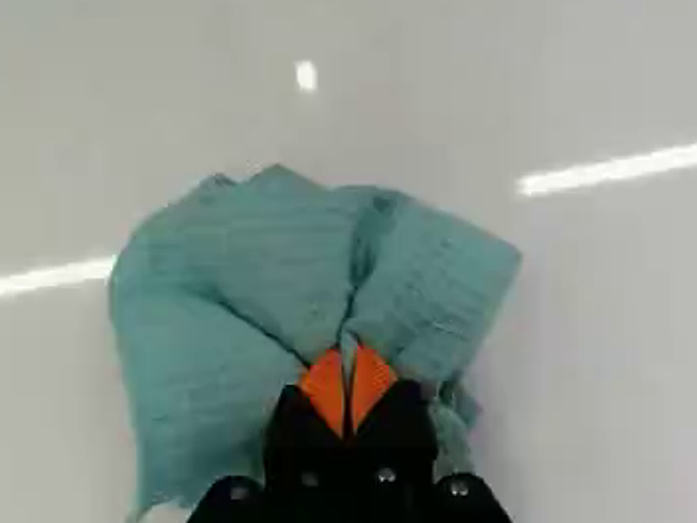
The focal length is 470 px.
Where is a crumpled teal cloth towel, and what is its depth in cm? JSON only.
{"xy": [216, 281], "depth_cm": 18.4}
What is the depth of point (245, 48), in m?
0.277
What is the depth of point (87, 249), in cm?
24.8
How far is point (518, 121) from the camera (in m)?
0.245
